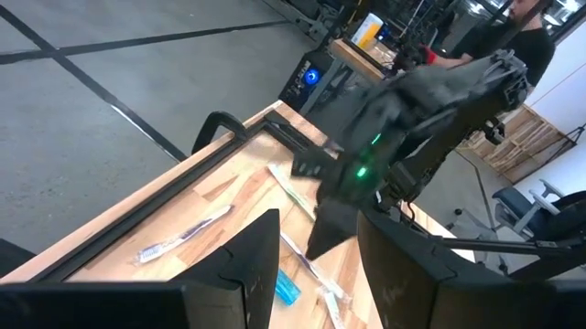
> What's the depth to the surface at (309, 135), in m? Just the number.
0.870
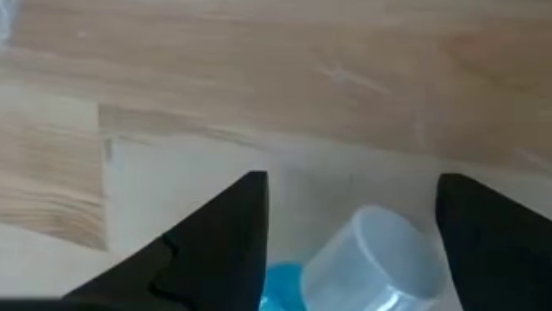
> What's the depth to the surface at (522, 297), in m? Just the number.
0.073
